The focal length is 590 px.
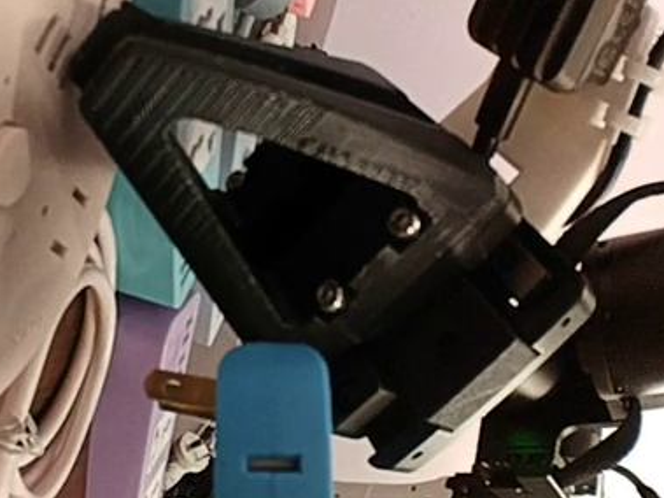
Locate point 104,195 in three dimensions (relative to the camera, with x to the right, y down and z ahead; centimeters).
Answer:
(-5.5, -1.3, 13.5)

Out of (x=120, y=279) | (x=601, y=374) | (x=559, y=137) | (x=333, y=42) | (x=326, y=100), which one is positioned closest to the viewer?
(x=326, y=100)

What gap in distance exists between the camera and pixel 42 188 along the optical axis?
0.338ft

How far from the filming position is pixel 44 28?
86 mm

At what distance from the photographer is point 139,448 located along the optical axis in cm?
26.1

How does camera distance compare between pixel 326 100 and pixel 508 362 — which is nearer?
pixel 326 100

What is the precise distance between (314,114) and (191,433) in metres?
0.435

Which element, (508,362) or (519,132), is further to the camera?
(519,132)

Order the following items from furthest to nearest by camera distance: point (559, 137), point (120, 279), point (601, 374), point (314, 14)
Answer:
point (314, 14)
point (120, 279)
point (601, 374)
point (559, 137)

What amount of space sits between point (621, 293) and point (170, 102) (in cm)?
14.8

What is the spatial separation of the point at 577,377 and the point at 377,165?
15.5 cm

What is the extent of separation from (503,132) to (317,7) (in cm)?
53.7

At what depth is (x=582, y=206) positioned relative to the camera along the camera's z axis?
15.1cm

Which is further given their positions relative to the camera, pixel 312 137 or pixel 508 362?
pixel 508 362

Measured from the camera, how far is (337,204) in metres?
0.126

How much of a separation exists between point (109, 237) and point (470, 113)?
131 millimetres

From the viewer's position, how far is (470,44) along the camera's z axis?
853mm

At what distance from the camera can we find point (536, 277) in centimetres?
13.0

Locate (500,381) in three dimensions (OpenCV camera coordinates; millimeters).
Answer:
(38, 30, 128)

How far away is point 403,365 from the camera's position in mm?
130

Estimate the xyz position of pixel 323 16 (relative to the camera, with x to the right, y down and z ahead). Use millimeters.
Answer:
(-7, -285, 689)

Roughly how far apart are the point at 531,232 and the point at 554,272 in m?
0.011

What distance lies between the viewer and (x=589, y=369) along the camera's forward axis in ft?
0.599
